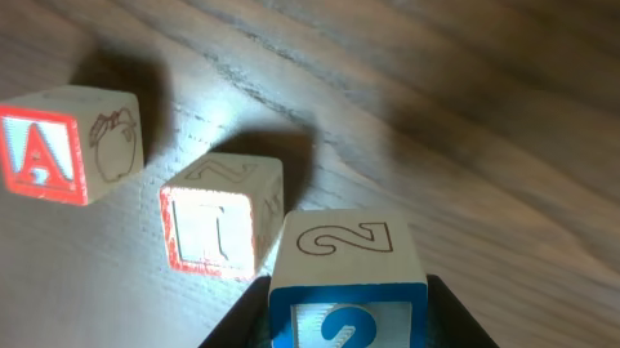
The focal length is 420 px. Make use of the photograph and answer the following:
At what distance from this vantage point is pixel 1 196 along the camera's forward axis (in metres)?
0.189

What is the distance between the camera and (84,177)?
0.134m

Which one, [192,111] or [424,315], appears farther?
[192,111]

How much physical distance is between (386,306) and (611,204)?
0.321 feet

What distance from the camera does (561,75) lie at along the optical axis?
0.384 feet

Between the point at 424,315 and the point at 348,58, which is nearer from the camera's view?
the point at 424,315

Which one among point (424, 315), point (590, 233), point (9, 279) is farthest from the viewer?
point (9, 279)

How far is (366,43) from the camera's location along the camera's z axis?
0.127 m

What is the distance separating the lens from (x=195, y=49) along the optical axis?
0.141 meters

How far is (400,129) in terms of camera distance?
135mm

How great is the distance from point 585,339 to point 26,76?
230 mm

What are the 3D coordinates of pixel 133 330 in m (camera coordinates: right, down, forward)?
(-0.081, 0.072, 0.203)

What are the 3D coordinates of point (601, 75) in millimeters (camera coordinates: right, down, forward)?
(85, -29, 114)

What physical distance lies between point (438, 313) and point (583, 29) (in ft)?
0.307

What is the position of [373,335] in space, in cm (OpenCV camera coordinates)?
(1.2, 3.1, 8.1)

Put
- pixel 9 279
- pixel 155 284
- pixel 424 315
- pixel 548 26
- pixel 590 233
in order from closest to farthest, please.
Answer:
pixel 424 315 → pixel 548 26 → pixel 590 233 → pixel 155 284 → pixel 9 279

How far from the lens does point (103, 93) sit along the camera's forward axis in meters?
0.150

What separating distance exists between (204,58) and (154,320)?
12.3 cm

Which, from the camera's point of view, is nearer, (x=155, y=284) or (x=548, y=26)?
(x=548, y=26)

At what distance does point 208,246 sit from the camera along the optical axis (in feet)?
0.436

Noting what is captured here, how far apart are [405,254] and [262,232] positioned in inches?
2.39

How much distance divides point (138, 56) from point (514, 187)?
13.5 cm

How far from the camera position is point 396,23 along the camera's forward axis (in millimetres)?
123
